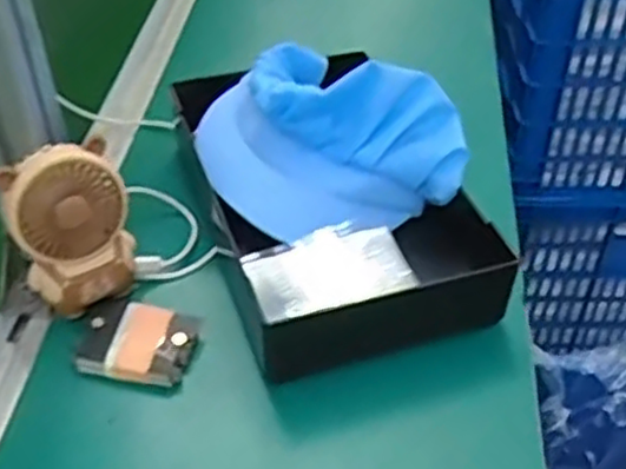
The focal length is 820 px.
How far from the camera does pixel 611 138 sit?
3.784 feet

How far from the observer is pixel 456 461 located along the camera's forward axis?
19.21 inches

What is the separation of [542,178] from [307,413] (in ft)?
2.638

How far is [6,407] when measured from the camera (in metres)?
0.490

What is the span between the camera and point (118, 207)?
0.508 meters

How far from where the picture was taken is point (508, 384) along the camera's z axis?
1.711 feet

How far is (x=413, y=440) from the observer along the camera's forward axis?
1.630ft

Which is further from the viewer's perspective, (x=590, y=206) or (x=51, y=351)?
(x=590, y=206)

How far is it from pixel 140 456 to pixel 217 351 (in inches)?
3.37

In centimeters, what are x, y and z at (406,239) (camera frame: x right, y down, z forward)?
(6.7, 0.4, 58.3)

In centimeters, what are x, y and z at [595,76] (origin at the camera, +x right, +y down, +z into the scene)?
(37.2, -20.9, 106.8)

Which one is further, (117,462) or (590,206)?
(590,206)

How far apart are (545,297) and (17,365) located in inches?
41.17

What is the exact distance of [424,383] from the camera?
528 mm

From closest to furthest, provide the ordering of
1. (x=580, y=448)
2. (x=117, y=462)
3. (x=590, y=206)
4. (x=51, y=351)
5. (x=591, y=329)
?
(x=117, y=462), (x=51, y=351), (x=580, y=448), (x=590, y=206), (x=591, y=329)

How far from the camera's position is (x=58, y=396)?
489 mm

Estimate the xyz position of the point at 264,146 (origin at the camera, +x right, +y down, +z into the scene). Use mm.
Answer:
(-34, -62, 579)

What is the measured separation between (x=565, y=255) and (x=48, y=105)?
3.279 ft

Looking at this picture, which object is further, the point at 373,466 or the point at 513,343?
the point at 513,343

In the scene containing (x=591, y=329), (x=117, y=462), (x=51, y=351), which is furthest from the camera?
(x=591, y=329)

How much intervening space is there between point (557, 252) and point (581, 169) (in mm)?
175

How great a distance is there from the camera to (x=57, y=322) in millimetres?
530

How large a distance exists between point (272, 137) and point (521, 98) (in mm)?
638
